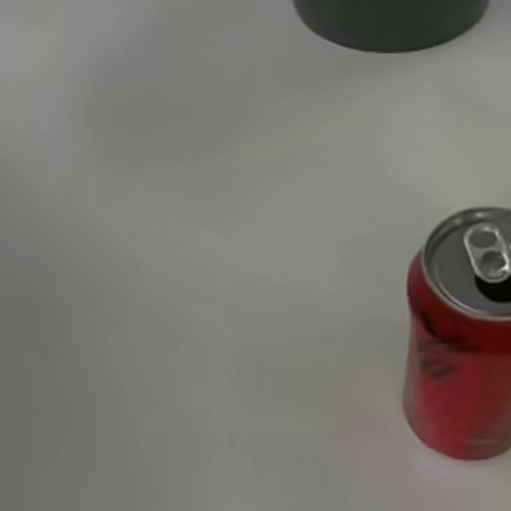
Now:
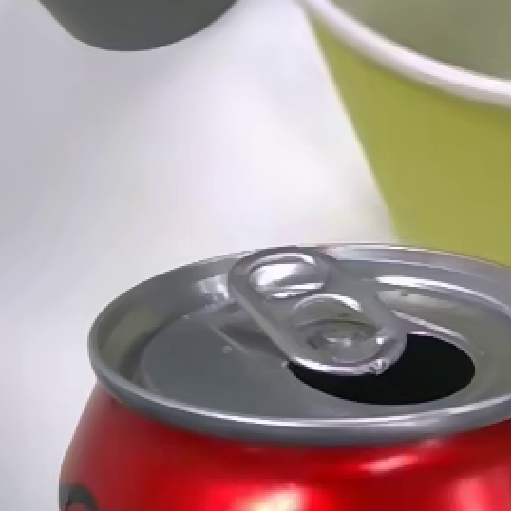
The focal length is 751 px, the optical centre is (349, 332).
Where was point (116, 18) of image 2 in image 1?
[356, 7]
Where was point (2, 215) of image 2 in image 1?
[194, 125]
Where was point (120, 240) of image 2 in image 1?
[290, 175]
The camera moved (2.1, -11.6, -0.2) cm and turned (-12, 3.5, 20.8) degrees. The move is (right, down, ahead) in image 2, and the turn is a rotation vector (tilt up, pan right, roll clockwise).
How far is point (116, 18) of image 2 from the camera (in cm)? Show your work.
In image 1: (356, 7)
Lens distortion: small
Without the rotation = (356, 7) rotated by (12, -3.5, -20.8) degrees = (147, -170)
Shift in y = -170 - 18 = -188 px
Pixels from centre = -170 - 332 = -502 px
Depth = (focal length × move down - pixels from centre × move ahead) / shift = (751 × (-11.6) - (-502) × (-0.2)) / (-188) = (-8711.6 - 100.4) / (-188) = -8812 / (-188) = 46.9 cm
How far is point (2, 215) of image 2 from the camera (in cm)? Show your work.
In image 1: (194, 125)
Lens distortion: small
Without the rotation = (194, 125) rotated by (12, -3.5, -20.8) degrees = (33, 28)
Shift in y = 28 - 215 = -187 px
Pixels from centre = 28 - 332 = -304 px
Depth = (focal length × move down - pixels from centre × move ahead) / shift = (751 × (-11.6) - (-304) × (-0.2)) / (-187) = (-8711.6 - 60.8) / (-187) = -8772.4 / (-187) = 46.9 cm
